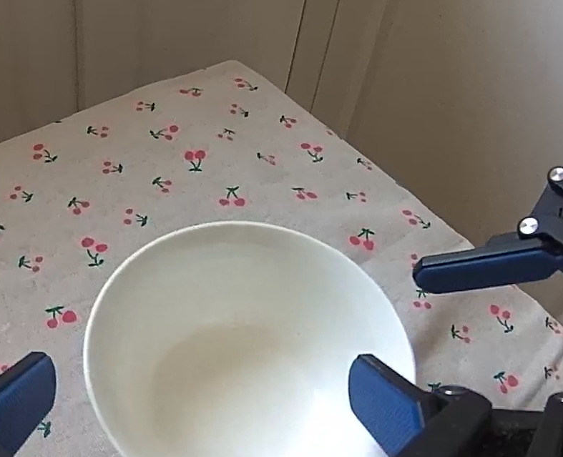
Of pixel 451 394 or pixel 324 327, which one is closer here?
pixel 451 394

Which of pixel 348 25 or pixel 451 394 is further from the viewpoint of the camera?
pixel 348 25

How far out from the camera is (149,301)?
188mm

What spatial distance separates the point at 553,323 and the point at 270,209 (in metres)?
0.17

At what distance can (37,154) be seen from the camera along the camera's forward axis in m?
0.28

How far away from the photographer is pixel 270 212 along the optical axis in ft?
0.94

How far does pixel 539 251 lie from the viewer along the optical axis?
0.17 m

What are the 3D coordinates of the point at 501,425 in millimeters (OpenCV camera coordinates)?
(45, 39, 96)

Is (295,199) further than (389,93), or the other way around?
(389,93)

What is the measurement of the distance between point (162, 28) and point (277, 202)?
0.42 m

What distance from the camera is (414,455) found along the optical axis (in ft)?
0.26

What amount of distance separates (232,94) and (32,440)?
0.840 ft

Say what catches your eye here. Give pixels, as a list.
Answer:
- white bowl [247, 347]

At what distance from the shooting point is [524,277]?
0.18 meters

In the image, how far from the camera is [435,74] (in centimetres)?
68.0

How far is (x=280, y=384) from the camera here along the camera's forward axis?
201 millimetres

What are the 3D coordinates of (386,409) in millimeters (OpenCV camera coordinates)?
(26, 43, 122)

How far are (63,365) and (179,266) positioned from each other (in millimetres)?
68
